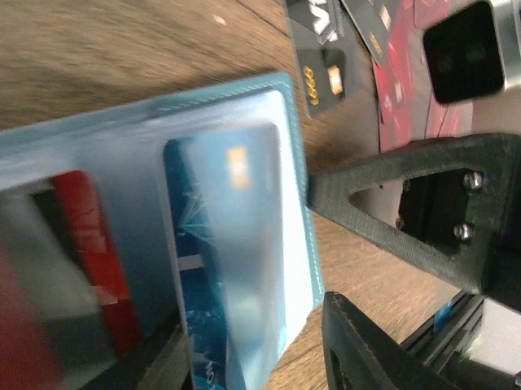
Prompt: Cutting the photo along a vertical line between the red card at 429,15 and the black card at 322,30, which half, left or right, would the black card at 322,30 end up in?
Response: left

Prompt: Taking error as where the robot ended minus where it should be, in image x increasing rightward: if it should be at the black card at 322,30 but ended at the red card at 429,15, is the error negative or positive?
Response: positive

